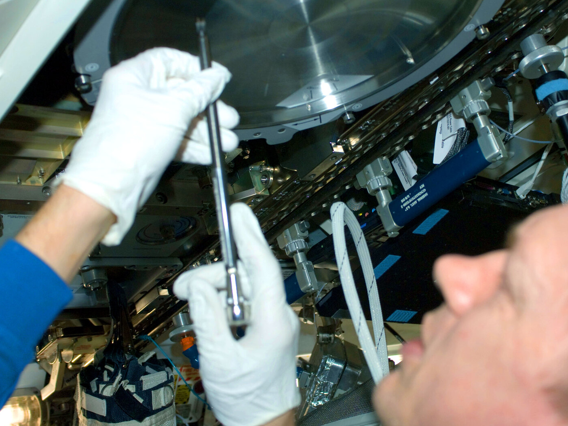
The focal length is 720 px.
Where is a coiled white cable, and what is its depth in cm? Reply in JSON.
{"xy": [351, 295], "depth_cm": 86.5}
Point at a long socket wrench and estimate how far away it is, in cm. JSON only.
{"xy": [221, 195], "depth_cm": 65.2}
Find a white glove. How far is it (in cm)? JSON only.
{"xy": [263, 344], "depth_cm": 71.6}
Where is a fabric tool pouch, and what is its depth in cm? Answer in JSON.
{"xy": [125, 386], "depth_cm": 123.1}
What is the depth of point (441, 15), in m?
0.803
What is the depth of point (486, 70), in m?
0.874
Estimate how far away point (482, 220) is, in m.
1.033
